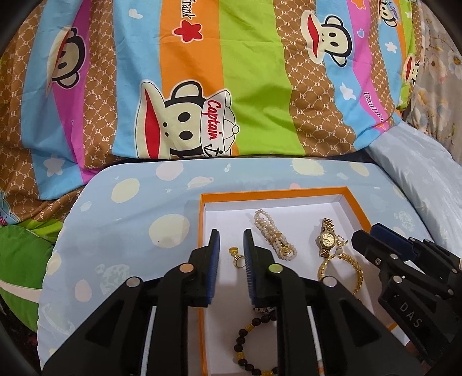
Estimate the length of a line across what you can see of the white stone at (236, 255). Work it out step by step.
Physical size: about 2.5 cm
Endpoints: (233, 246), (241, 268)
Apparent size = sqrt((241 - 233)^2 + (268 - 246)^2) = 23 px
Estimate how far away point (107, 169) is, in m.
0.29
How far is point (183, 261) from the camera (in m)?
0.17
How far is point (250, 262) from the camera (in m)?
0.09
